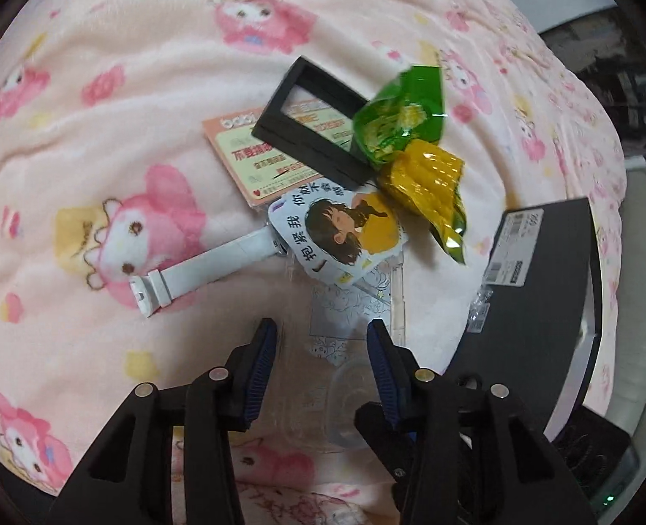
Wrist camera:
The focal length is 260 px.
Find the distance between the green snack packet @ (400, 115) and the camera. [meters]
The depth is 0.133 meters.
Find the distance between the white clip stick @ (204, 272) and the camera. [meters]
The depth is 0.117 meters.
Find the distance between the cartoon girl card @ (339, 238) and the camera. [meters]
The depth is 0.136 meters.
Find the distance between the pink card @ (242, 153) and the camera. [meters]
The depth is 0.122 meters.
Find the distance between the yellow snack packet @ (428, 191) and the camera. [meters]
The depth is 0.139 meters.
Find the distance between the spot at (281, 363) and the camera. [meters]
The depth is 0.124 meters.
